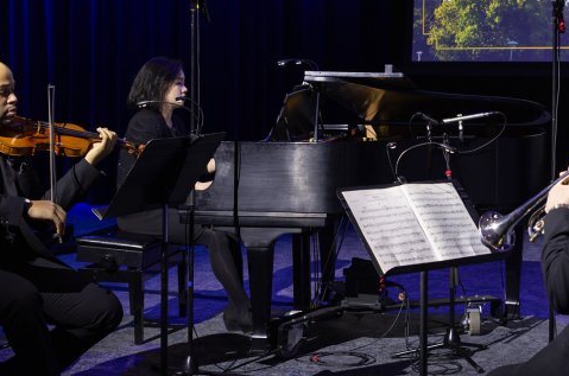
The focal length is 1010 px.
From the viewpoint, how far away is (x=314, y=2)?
8155 mm

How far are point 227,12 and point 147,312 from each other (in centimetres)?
356

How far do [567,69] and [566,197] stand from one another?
4825 millimetres

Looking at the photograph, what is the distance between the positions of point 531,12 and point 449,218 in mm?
4537

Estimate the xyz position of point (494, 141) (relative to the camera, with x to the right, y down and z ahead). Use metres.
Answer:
(0.97, -0.21, 4.62)

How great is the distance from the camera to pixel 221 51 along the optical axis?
8476mm

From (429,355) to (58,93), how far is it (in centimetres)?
541

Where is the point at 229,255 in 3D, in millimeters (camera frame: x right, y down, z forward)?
(-262, 327, 4997)

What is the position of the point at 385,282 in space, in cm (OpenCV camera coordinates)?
(53, 49, 529)

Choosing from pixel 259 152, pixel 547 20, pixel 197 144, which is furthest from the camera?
pixel 547 20

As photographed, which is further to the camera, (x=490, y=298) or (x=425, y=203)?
(x=490, y=298)

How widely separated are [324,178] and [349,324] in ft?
3.54

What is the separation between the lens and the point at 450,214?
3126 mm

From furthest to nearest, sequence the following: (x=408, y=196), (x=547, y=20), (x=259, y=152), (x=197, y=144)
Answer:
(x=547, y=20) > (x=259, y=152) > (x=197, y=144) > (x=408, y=196)

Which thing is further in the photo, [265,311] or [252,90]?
[252,90]

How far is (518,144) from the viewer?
4693mm

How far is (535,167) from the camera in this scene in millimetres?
4751

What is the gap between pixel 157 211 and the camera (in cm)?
506

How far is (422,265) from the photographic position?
9.49 ft

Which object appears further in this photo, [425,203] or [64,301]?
[64,301]

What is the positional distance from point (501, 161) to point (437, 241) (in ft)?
5.84

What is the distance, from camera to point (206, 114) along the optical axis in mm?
8643

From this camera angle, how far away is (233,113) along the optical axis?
8.44 meters
